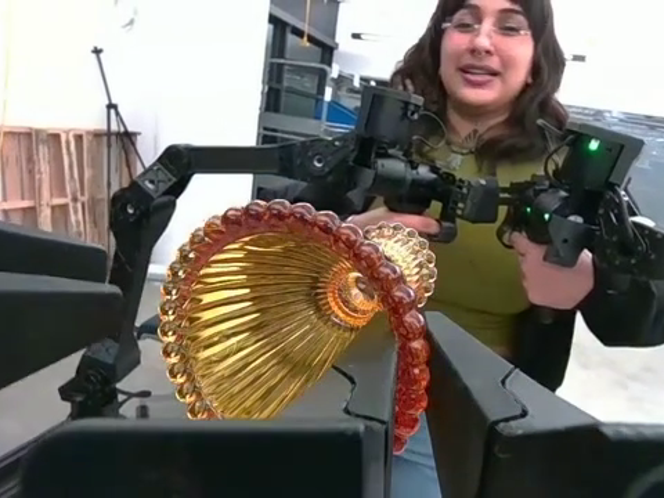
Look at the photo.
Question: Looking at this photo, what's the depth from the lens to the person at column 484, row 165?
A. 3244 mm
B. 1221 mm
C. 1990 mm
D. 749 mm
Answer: D

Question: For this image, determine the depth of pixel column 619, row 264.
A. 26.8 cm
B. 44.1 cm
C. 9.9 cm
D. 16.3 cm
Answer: B

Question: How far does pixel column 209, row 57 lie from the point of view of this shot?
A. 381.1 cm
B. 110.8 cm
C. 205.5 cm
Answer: A

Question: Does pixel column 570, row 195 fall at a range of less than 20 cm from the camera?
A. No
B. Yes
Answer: A

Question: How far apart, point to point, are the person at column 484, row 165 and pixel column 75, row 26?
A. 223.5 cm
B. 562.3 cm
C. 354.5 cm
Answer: C

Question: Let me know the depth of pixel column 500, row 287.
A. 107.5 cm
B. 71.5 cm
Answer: B

